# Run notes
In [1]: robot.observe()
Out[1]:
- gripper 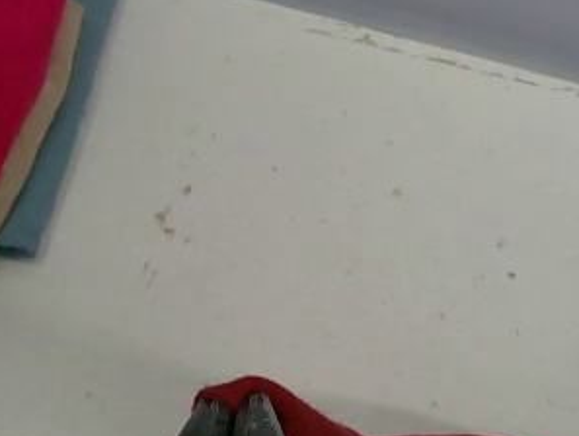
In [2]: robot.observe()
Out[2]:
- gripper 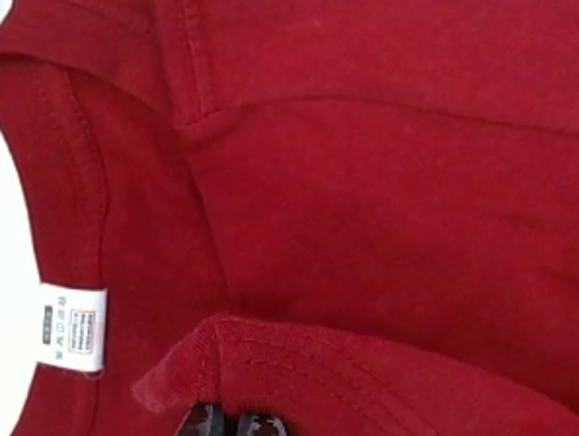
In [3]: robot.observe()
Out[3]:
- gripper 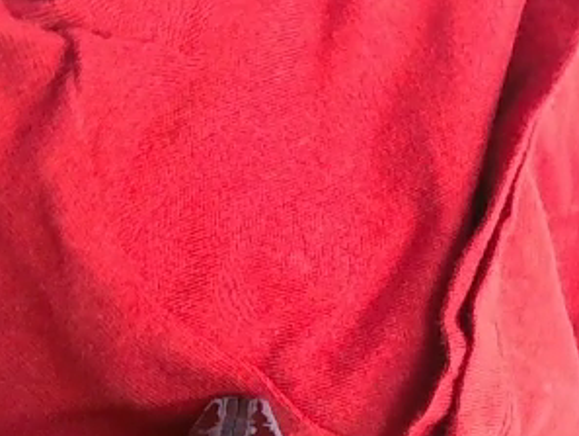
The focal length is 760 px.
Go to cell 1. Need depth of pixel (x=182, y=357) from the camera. around 51.5cm
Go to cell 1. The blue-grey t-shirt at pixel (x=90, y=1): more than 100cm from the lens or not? no
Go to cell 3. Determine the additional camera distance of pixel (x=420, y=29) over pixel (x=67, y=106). around 4.0cm
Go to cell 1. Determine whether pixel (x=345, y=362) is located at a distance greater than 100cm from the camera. no
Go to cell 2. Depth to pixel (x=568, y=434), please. around 20.4cm
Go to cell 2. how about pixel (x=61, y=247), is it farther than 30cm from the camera no
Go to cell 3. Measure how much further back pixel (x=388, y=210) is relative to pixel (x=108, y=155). around 3.3cm
